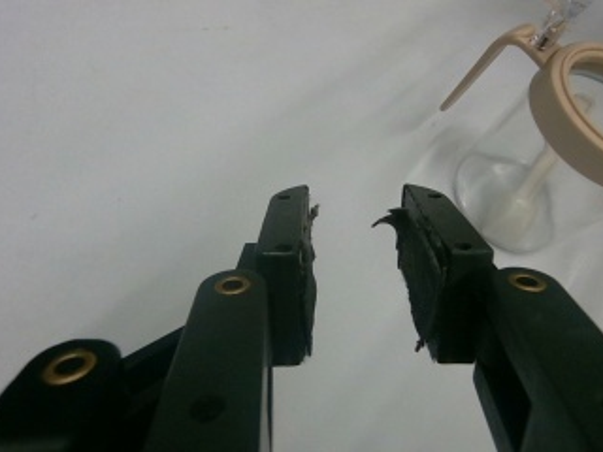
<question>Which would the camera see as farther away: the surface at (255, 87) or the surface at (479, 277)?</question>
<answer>surface at (255, 87)</answer>
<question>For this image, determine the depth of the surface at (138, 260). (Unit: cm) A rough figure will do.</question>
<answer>20</answer>
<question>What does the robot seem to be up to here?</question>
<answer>It seems to be approaching a clear container with a beige rim and handle on a white surface.</answer>
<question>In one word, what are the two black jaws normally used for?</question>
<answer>Gripping</answer>
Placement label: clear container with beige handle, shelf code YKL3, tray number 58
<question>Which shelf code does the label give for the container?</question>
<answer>The label gives shelf code YKL3.</answer>
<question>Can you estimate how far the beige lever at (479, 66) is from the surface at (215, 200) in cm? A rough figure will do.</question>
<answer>16</answer>
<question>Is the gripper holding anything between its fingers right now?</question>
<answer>No, it's empty.</answer>
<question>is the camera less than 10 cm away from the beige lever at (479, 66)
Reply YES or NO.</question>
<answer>NO.</answer>
